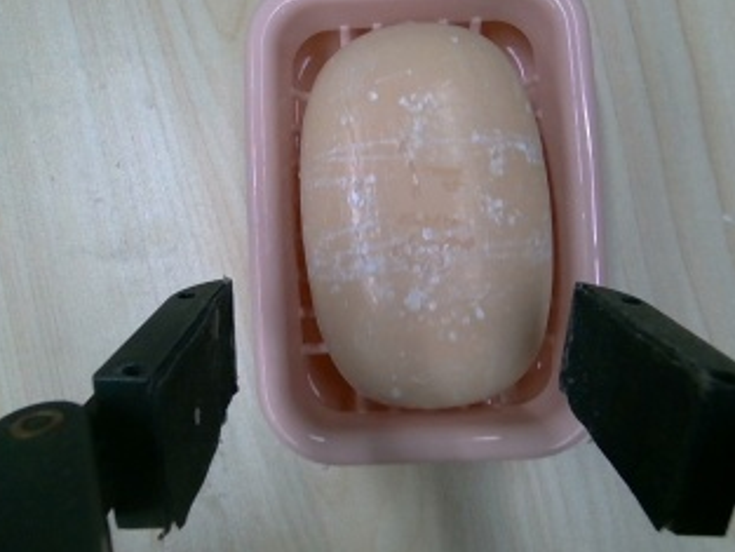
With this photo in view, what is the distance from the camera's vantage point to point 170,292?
155mm

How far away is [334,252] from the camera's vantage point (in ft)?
0.375

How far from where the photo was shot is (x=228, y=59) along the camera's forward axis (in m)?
0.157

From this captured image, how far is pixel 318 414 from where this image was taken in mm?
124

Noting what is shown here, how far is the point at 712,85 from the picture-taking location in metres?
0.156

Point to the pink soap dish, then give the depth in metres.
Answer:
[271,170], 0.123 metres

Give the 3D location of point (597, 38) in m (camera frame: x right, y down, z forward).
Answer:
(0.070, -0.072, 0.157)

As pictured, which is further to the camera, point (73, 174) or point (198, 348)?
point (73, 174)

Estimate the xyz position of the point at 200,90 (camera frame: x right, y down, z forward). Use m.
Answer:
(-0.052, -0.058, 0.157)

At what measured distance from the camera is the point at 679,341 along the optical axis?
7.3 cm

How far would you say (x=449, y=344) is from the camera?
11.2 cm

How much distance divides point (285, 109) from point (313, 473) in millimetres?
105

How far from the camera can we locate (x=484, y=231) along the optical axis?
0.111 metres

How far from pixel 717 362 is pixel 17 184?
0.184 metres

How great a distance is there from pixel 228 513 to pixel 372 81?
13.0 cm

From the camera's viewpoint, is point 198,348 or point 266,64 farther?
point 266,64

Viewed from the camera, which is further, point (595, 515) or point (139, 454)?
point (595, 515)

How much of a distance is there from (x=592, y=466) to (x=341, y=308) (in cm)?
9.7
